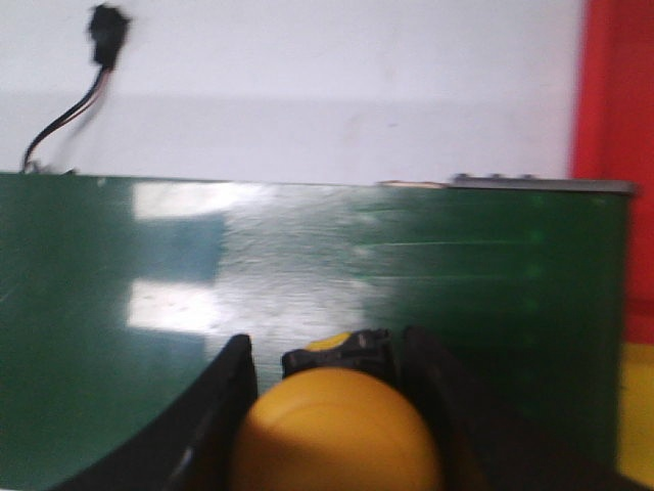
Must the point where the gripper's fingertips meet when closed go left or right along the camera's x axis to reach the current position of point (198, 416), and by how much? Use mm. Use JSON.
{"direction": "left", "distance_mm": 22}

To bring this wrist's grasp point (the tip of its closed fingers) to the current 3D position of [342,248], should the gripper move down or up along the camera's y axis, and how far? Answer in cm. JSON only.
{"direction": "up", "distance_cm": 2.5}

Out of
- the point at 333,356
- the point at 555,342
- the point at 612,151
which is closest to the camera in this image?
the point at 333,356

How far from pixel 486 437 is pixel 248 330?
0.17 m

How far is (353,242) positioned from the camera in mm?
228

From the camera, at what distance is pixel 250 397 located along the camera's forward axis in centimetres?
9.9

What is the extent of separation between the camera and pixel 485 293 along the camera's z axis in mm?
217

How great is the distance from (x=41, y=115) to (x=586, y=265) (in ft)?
1.12

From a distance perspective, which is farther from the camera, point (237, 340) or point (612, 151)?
point (612, 151)

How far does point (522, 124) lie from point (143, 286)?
0.23 meters

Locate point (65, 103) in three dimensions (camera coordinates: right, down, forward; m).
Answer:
(-0.173, -0.087, 0.342)

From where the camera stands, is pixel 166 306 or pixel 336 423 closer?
pixel 336 423

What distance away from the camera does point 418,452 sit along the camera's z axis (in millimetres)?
82

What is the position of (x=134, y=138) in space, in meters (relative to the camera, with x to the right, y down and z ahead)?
(-0.124, -0.062, 0.331)

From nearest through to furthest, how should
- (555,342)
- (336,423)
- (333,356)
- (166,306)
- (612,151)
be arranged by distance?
1. (336,423)
2. (333,356)
3. (555,342)
4. (166,306)
5. (612,151)

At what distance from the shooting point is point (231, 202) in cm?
23.8

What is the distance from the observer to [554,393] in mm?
207

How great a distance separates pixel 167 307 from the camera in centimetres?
23.4

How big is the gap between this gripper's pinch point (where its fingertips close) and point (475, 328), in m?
0.12

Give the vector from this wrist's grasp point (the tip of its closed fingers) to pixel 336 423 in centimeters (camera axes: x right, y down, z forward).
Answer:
(-0.1, -0.1, -3.3)

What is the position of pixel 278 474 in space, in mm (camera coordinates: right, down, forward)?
(-7, 39, 81)

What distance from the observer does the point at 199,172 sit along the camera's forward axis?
1.052 feet

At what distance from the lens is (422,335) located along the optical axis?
110 millimetres

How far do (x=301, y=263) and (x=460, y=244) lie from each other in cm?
7.1

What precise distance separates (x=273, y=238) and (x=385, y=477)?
16.0 centimetres

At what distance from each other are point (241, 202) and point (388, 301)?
0.08 metres
